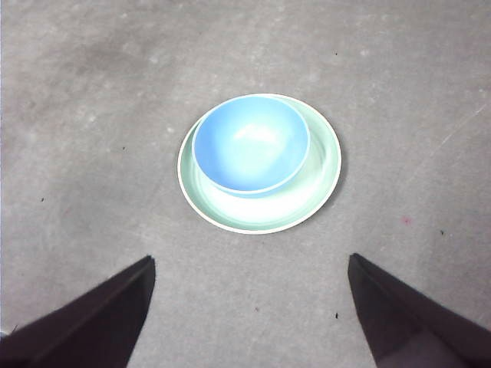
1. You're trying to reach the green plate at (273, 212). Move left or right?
right
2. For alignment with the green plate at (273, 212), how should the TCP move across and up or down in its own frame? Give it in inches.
right: 1.0 and down: 4.3
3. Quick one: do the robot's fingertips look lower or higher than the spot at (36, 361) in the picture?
higher
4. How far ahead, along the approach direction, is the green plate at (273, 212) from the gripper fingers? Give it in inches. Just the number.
10.4
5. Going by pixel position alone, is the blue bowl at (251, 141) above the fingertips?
yes
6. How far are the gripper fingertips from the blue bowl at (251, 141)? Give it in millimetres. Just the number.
353
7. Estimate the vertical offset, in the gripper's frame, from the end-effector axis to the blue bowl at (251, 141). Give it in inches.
down: 1.7
